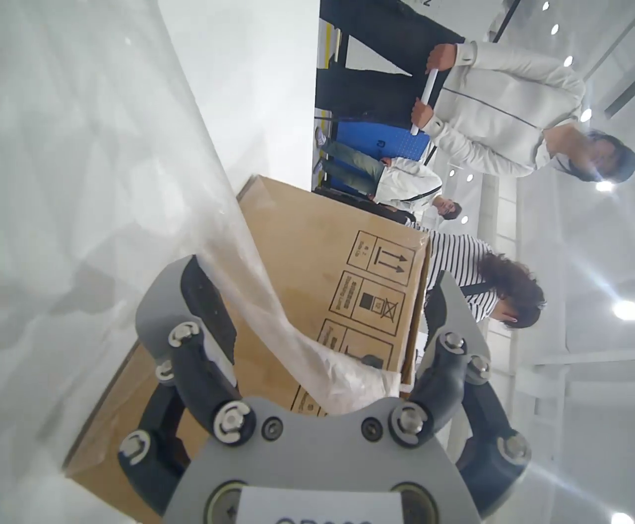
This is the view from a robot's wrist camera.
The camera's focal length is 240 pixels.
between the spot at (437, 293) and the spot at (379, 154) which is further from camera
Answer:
the spot at (379, 154)
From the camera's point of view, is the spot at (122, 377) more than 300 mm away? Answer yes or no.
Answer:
no
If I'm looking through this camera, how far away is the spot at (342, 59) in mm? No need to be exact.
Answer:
1819 mm
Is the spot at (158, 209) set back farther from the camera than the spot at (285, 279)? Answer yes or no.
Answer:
no
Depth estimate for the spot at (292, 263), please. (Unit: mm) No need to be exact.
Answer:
173 mm
